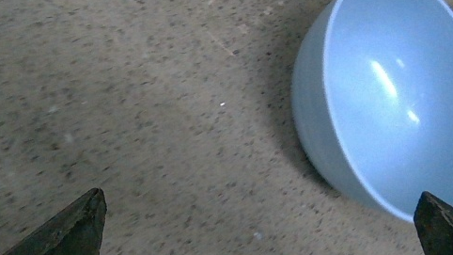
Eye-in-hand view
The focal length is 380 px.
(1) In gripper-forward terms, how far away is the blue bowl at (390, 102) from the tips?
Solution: 15.6 centimeters
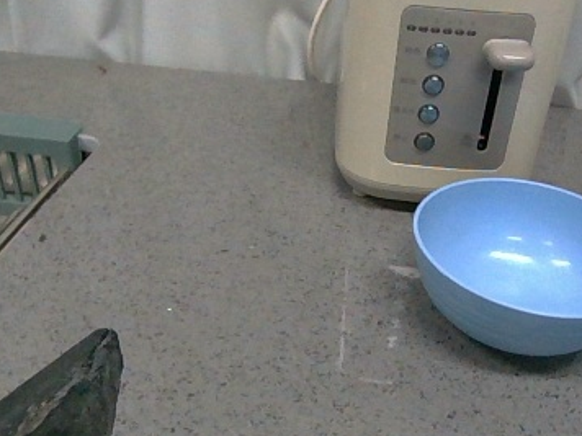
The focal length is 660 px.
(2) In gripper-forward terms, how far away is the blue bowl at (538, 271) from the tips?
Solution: 27.8 centimeters
